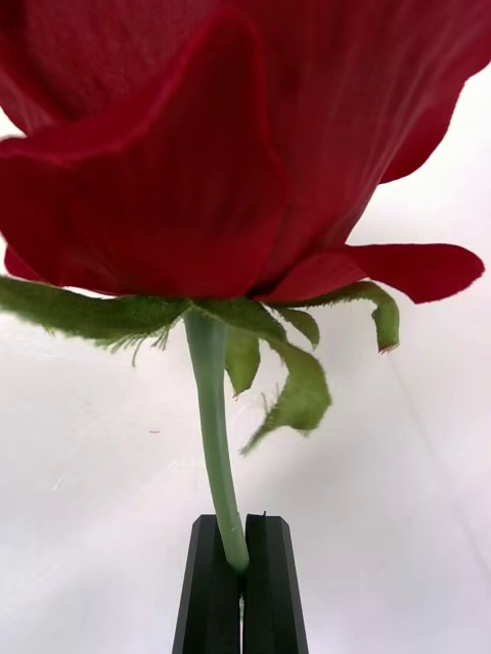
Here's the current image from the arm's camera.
Depth to pixel x=343, y=559, please.
=> 206 mm.
In this picture, how far from the camera is pixel x=148, y=565?
=> 186 mm.
Distance from camera: which is greater, pixel x=402, y=592 or pixel x=159, y=489?
=> Pixel x=402, y=592.
If I'm looking through this camera, how far away is pixel x=278, y=501?
=> 196 mm.
Tell me the distance from the camera to pixel x=190, y=366.
=> 183 mm.
